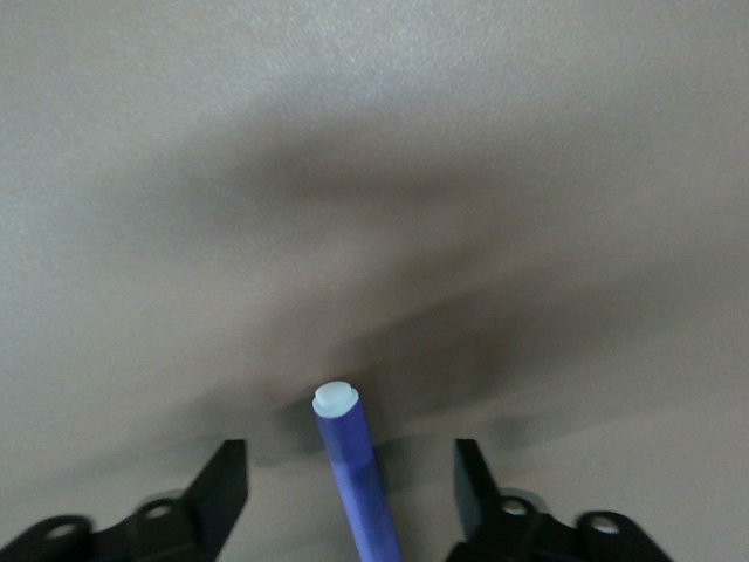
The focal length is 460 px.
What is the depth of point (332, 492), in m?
0.166
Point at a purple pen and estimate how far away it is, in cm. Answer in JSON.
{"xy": [358, 474], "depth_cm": 15.1}
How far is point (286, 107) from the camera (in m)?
0.118
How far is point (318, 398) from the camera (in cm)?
14.6
